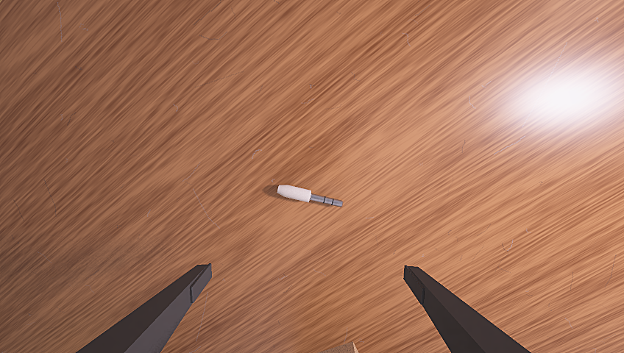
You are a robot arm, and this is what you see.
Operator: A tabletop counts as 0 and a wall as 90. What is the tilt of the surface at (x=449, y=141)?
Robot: 0°
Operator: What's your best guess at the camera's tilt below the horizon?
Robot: 75°
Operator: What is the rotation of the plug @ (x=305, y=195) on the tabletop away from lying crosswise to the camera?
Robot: 14°
